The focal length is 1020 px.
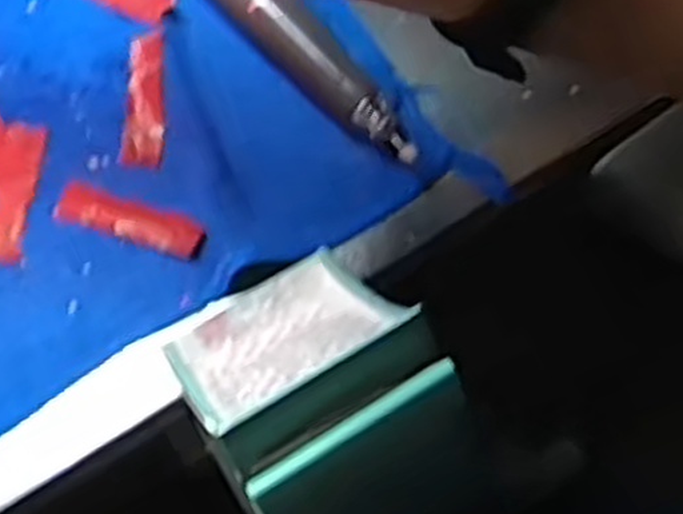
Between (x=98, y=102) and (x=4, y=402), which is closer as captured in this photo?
(x=4, y=402)

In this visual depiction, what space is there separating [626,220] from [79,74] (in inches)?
9.39

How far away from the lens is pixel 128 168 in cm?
41.1

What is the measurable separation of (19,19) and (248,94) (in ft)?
0.35

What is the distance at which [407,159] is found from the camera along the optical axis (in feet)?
1.33

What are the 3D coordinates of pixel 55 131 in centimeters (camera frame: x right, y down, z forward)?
(-11.8, -5.2, 41.7)

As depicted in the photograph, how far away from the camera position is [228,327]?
1.255 ft

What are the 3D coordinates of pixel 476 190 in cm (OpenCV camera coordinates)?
(5.5, -2.7, 41.5)

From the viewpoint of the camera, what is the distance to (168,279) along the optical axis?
0.39 metres

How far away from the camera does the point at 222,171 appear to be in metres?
0.41

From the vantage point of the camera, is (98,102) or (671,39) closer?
(671,39)

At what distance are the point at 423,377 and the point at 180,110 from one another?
166 mm

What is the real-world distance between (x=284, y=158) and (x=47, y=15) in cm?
12.4

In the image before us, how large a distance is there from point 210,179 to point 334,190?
50 millimetres

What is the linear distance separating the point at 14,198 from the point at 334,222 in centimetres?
12.9

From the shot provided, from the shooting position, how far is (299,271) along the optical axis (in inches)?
15.46

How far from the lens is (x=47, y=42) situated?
433mm

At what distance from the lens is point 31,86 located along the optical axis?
1.392ft

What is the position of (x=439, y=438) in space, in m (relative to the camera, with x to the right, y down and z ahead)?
(0.048, 0.090, 0.508)

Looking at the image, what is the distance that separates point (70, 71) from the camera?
1.402 feet
